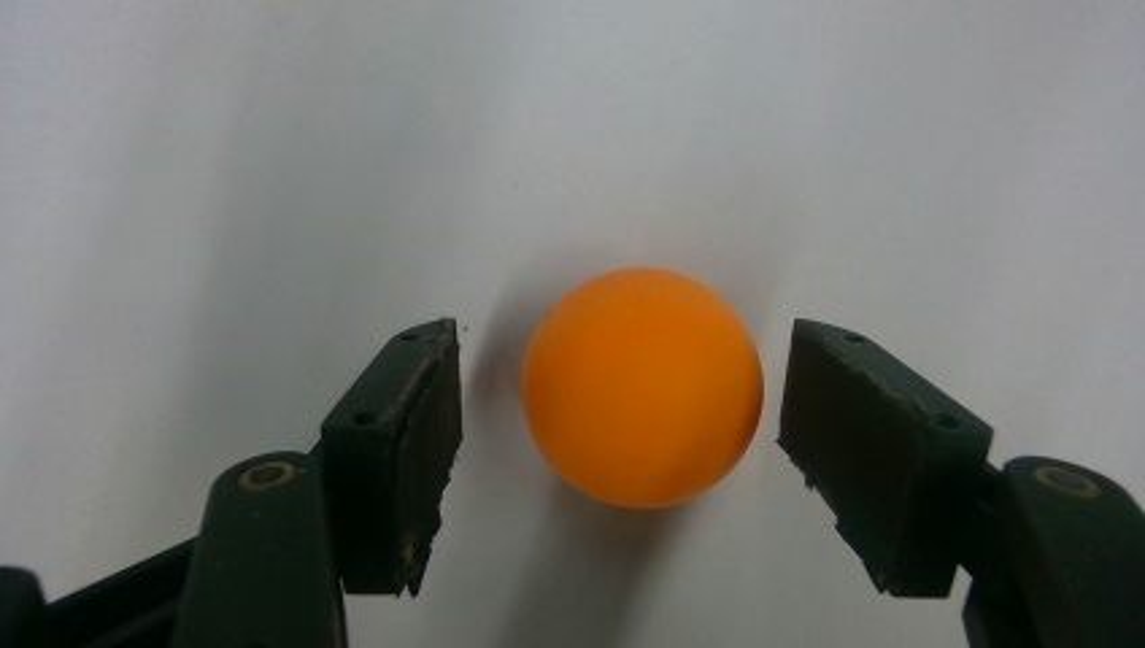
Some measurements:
The ping-pong ball at pixel [644, 390] — how wide is it in reality (cm)?
3.9
Guess how far the ping-pong ball at pixel [644, 390] is from the lens. Use cm.
8.8
